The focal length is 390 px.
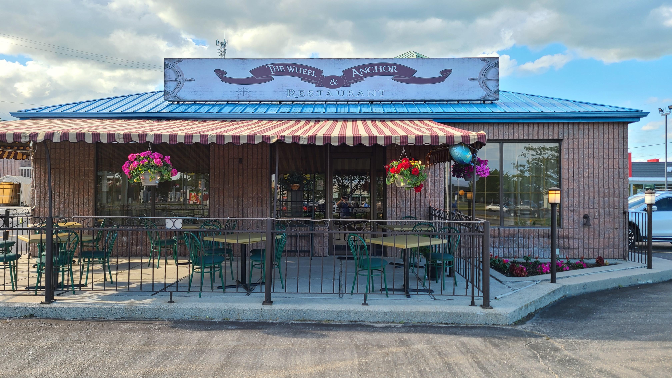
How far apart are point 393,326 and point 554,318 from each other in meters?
2.11

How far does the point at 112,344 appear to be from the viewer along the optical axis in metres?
3.94

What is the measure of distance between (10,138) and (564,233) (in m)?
9.71

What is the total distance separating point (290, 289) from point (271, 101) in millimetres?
4978

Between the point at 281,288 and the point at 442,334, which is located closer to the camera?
the point at 442,334

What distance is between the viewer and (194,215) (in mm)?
8375

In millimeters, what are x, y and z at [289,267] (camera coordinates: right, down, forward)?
(-855, 1452, 7180)

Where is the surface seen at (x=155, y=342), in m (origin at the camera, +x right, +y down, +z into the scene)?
(-1.86, 1.58, 4.00)

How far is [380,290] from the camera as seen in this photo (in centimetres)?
543

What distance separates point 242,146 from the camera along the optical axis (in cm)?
824

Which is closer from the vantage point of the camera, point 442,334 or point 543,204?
point 442,334

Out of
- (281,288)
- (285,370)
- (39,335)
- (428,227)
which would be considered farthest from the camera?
(428,227)

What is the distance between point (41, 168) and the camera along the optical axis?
8.12m

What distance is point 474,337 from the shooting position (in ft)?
13.8

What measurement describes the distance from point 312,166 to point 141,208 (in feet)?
12.4

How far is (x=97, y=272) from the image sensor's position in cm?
673

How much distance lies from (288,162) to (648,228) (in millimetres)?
7102

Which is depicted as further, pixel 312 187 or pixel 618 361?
pixel 312 187

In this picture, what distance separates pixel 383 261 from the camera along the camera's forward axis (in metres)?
5.19

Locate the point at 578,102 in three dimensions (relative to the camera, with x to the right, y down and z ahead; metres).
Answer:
(5.40, -1.93, 8.65)

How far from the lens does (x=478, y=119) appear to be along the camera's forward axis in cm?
794

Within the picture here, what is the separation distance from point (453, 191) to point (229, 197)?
4.81 meters

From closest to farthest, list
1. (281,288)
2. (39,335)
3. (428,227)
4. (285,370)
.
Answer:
1. (285,370)
2. (39,335)
3. (281,288)
4. (428,227)
